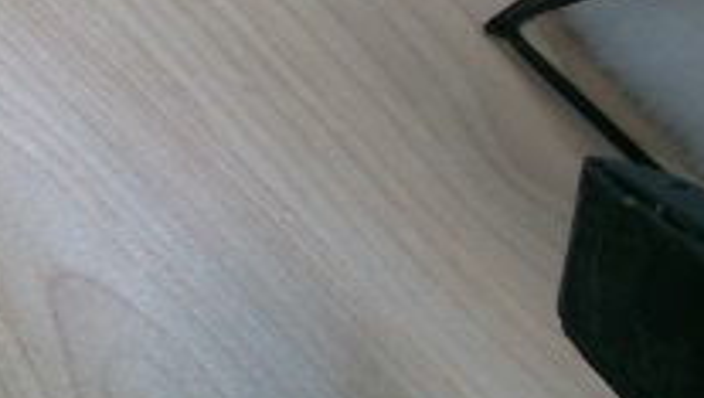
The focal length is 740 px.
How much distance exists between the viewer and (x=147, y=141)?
155 millimetres

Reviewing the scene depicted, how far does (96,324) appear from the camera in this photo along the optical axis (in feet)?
0.451

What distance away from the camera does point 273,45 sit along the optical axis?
0.174m

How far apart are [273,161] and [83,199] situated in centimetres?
4.2

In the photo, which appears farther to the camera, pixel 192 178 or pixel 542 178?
pixel 542 178

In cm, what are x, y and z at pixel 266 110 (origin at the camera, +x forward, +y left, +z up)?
(16.6, 1.9, 2.0)

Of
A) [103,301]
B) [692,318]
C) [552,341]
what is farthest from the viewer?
[552,341]

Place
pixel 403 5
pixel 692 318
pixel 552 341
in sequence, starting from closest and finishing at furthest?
pixel 692 318, pixel 552 341, pixel 403 5

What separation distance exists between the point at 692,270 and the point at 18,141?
124 mm

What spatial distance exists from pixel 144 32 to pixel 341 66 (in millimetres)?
47

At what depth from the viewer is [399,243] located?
161 millimetres

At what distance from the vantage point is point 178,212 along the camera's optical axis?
0.495ft

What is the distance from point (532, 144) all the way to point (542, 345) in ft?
0.152

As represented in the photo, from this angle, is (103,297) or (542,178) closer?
(103,297)

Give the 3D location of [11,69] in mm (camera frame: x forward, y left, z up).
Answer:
(154, 76, 29)

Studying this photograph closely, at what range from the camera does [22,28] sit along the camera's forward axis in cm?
15.8

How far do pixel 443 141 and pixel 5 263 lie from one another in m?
0.099

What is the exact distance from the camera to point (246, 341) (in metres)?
0.145

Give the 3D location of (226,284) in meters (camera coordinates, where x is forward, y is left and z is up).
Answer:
(0.148, 0.025, -0.017)

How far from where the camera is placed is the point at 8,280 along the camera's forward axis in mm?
136

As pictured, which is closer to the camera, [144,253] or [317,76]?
[144,253]

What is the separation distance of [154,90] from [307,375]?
70 millimetres

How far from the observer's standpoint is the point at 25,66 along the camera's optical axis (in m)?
0.155
